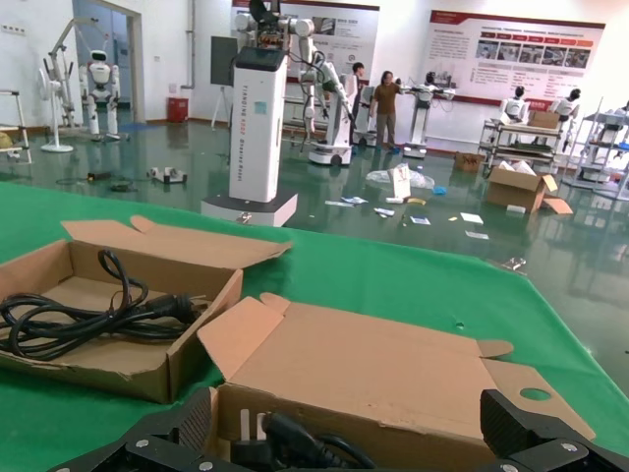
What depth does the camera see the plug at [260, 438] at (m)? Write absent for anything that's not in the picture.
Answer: 0.28
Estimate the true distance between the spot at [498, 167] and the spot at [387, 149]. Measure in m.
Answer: 2.53
